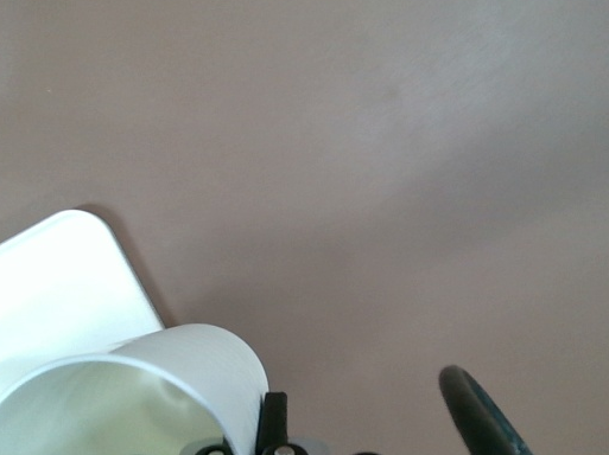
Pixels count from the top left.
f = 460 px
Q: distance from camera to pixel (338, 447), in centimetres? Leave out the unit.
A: 38.7
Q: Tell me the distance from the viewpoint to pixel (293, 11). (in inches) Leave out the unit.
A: 14.0
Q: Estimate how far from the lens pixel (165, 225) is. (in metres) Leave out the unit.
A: 0.377
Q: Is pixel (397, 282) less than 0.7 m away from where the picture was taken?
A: Yep.
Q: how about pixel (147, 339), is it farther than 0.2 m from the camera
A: Nope.
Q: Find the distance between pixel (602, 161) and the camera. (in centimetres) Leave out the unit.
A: 35.3
